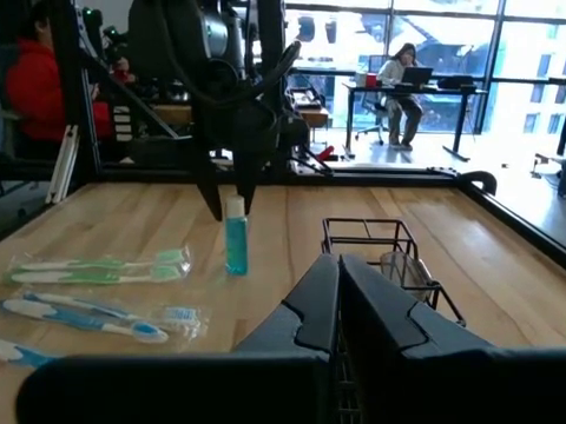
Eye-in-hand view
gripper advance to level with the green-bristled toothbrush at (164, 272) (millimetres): 287
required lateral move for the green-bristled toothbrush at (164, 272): left
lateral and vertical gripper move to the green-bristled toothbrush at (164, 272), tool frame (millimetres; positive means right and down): (-177, 167)
